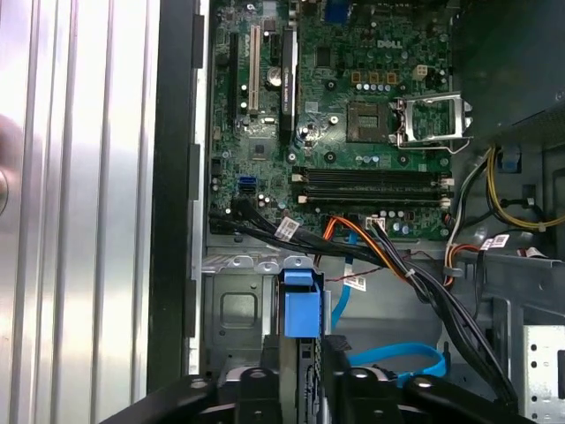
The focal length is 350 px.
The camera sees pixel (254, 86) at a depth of 34.4 cm.
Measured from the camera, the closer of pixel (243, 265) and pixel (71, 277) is pixel (243, 265).
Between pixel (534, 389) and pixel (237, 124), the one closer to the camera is pixel (534, 389).
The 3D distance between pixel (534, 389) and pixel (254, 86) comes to 32.1 cm.
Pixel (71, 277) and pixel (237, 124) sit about 23.2 cm from each other.
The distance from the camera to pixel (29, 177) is 36.1 cm.
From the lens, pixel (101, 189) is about 36.3 cm away.
